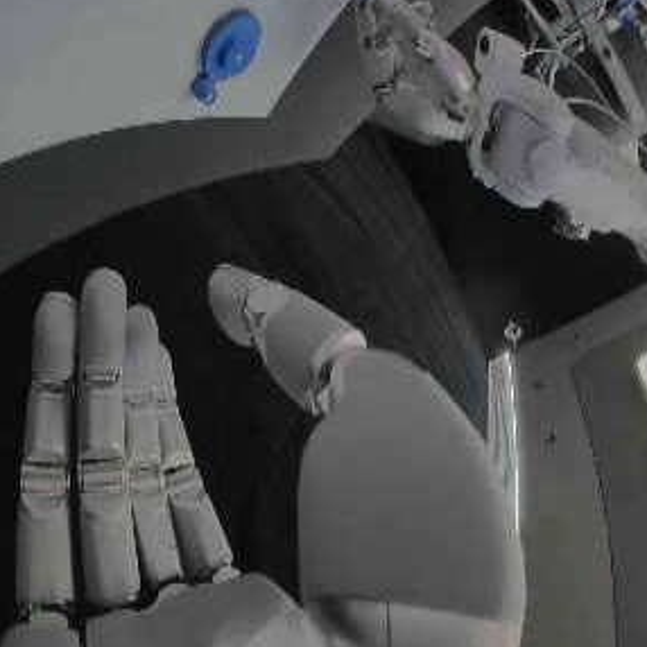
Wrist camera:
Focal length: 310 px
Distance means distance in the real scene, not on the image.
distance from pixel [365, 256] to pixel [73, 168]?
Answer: 1.452 meters
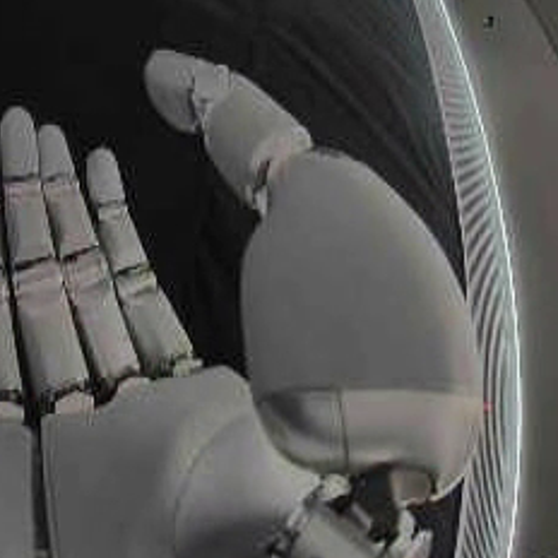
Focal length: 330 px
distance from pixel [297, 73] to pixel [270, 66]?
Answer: 0.121 meters
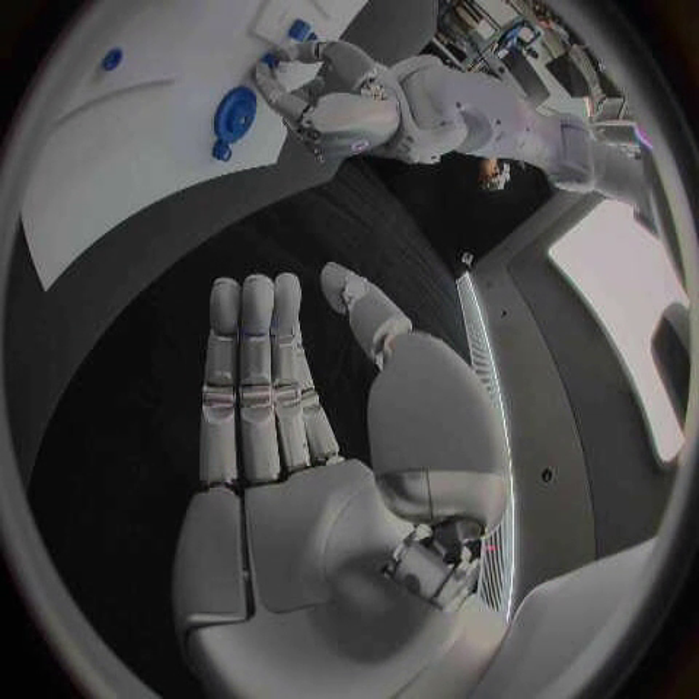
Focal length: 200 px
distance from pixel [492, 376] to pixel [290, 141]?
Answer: 2.323 meters
